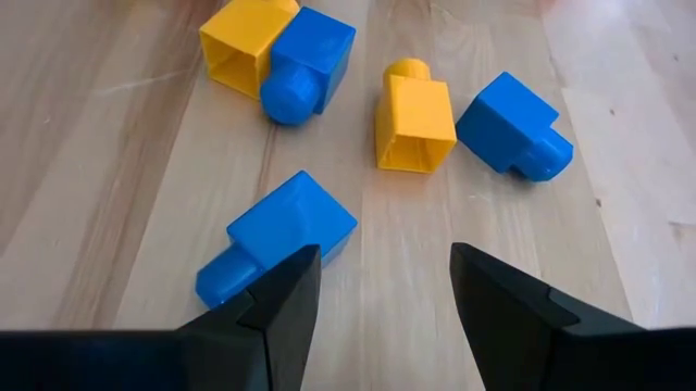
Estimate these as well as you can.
If a divider were set up midway between the blue brick seen at (285, 235) and the yellow brick seen at (414, 120), which compartment would the blue brick seen at (285, 235) end up in, from the camera's view: right or left? left
If the arm slides the blue brick seen at (285, 235) to the left in the image, does that move it toward or away from the yellow brick seen at (414, 120)? away from
Cropping slivers off the image's upper edge, which object is lost sooner, the yellow brick seen at (414, 120) or the blue brick seen at (285, 235)? the yellow brick
